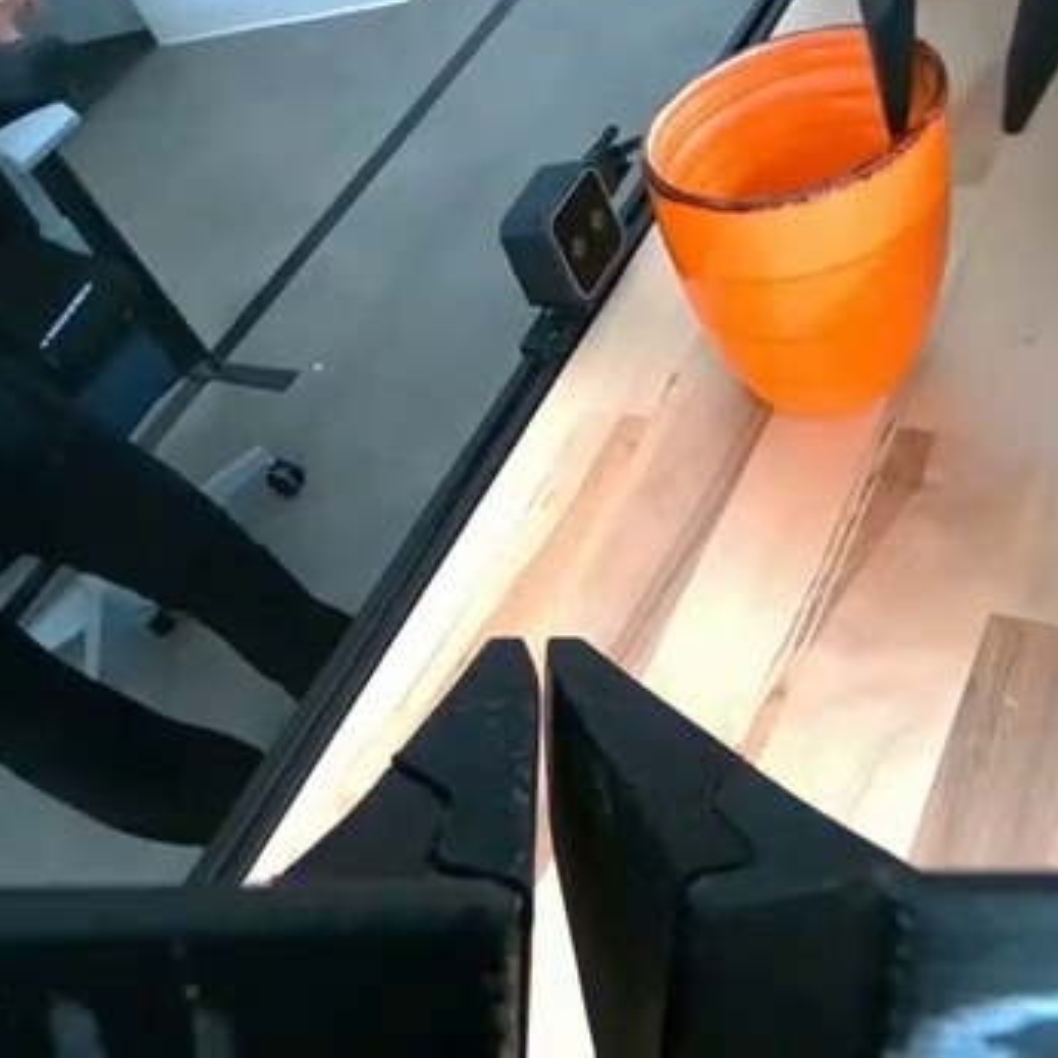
<question>If the image were flipped top to bottom before planning, on which side, left or right, would the orange-patterned mug appear?</question>
<answer>right</answer>
<question>If the centre marker had to be moved to sit on the orange-patterned mug, should the marker go left or right?</question>
<answer>right</answer>
